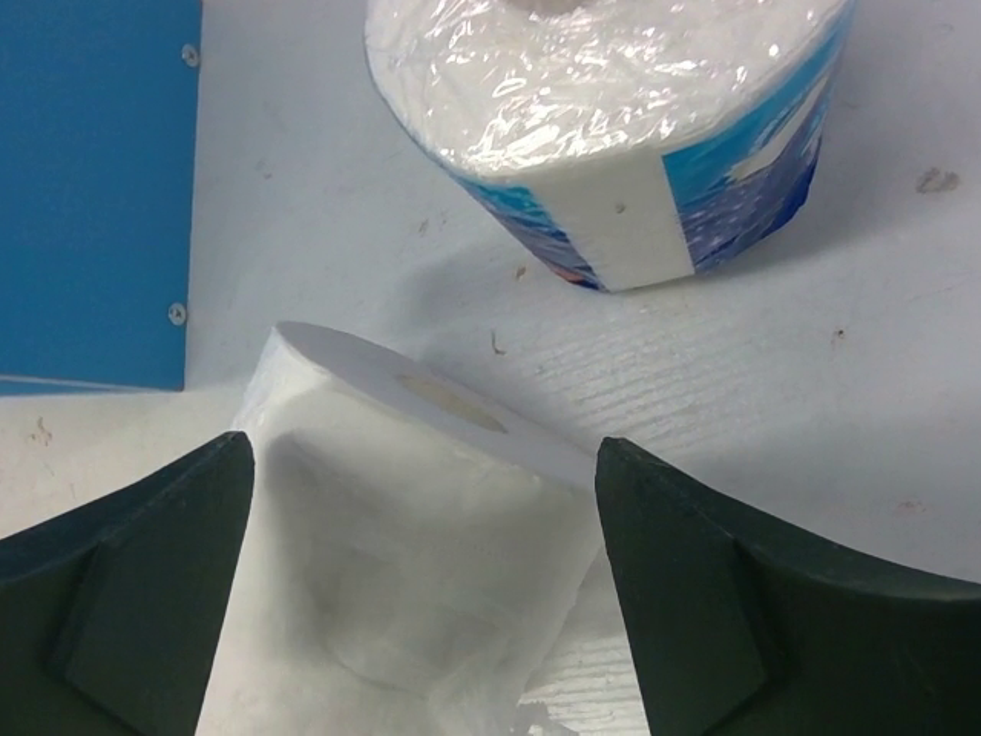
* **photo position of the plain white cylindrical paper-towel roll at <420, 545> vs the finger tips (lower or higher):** lower
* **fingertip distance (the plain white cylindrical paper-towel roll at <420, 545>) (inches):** 1.1
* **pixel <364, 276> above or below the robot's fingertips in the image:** above
